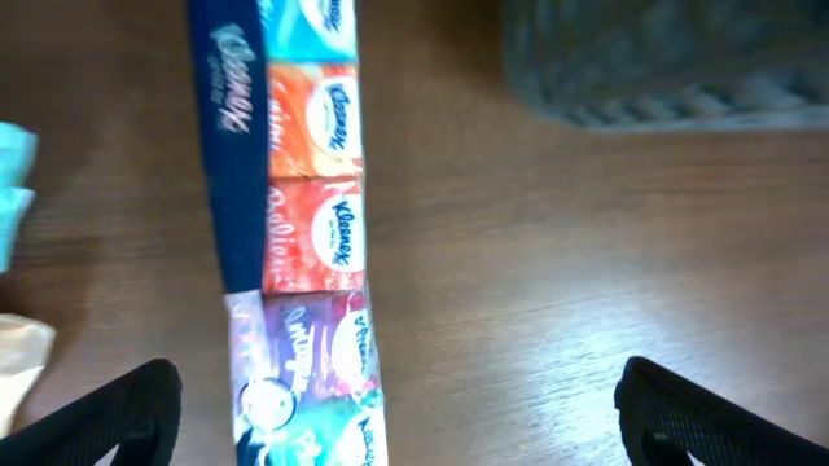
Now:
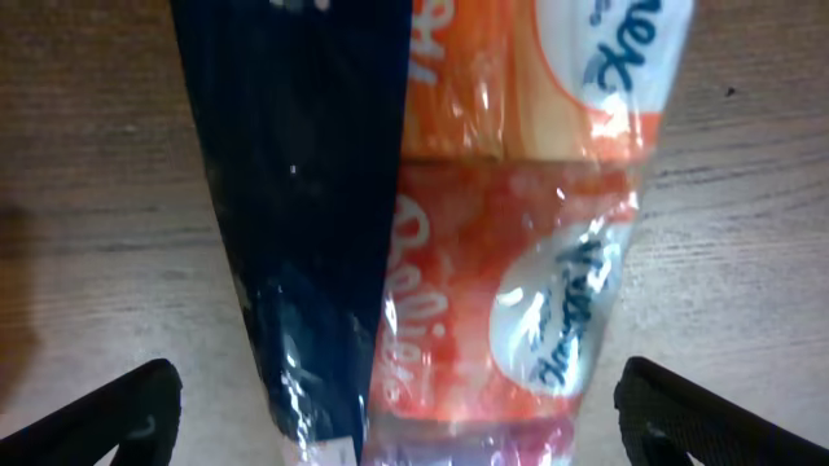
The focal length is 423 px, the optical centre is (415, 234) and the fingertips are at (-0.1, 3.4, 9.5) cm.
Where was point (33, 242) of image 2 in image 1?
[96, 254]
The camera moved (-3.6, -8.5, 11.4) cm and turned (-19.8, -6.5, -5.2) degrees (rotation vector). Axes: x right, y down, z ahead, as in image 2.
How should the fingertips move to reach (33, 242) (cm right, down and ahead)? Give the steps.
Match in image 1: (96, 254)
Lens distortion: small
Corrected for the turn = (96, 254) rotated by (19.8, 6.5, 5.2) degrees = (157, 81)
Disparity in y = 81 − 242 = -161 px
Pixels from centre = 81 − 234 = -153 px
Depth = (focal length × move down − pixels from centre × move ahead) / disparity = (423 × (-8.5) − (-153) × 11.4) / (-161) = (-3595.5 − (-1744.2)) / (-161) = -1851.3 / (-161) = 11.5 cm
Right of the camera ≈ -10.6 cm
Down from the camera ≈ 0.2 cm
Offset = (right, down, depth) − fingertips = (-10.6, 0.2, 11.5) − (-0.1, 3.4, 9.5) = (-10.5, -3.2, 2.0) cm
Between the fingers? no
